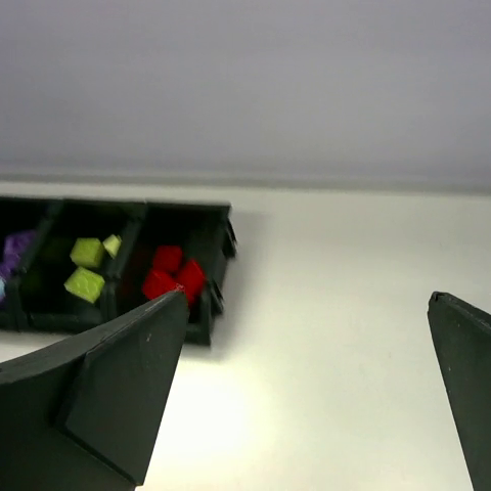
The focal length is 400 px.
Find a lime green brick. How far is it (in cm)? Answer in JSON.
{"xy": [85, 283], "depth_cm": 52.7}
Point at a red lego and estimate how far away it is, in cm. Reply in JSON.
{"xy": [167, 260], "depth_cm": 54.0}
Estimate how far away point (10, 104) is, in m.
0.587
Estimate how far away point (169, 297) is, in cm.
13.9
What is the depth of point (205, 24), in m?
0.460
